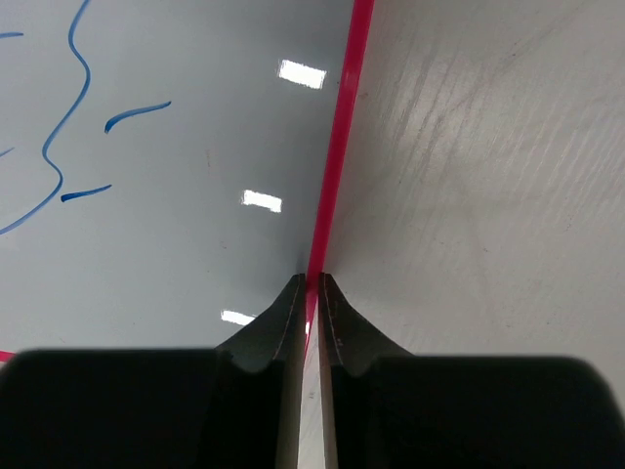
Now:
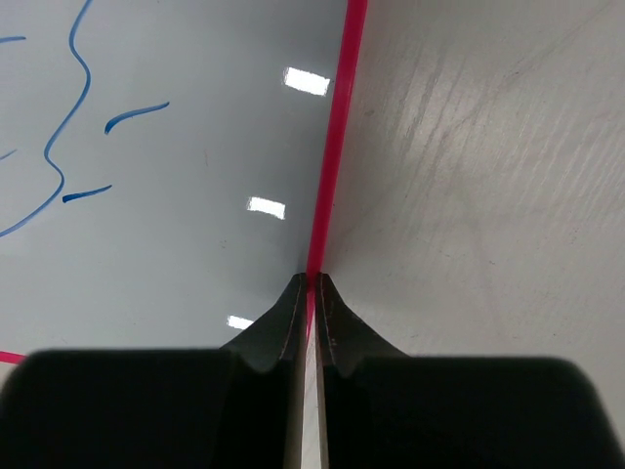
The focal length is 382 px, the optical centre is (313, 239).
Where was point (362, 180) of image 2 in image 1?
[356, 165]
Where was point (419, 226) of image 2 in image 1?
[413, 212]
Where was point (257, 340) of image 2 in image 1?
on the gripper
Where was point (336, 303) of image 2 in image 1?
on the gripper
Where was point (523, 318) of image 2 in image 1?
[517, 306]
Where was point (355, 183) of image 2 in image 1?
[349, 168]
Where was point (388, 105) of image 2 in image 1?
[382, 87]
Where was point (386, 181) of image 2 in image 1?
[379, 166]
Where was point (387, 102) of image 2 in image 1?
[381, 84]
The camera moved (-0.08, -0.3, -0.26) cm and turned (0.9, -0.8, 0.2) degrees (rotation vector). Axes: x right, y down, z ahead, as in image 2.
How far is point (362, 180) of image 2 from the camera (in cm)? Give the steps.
Same point in image 1: (356, 165)
Lens distortion: small
With the camera's turn undone = (356, 165) rotated by (-0.9, 0.8, -0.2) degrees = (361, 171)
Disparity in y = 171 - 180 = -9 px, too small to triangulate
Depth ≈ 13.7 cm
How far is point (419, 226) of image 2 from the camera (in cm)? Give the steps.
Same point in image 1: (413, 212)
Lens distortion: small
With the camera's turn undone = (413, 212) rotated by (-0.9, 0.8, -0.2) degrees = (419, 218)
Disparity in y = 218 - 226 = -8 px, too small to triangulate
Depth ≈ 14.2 cm
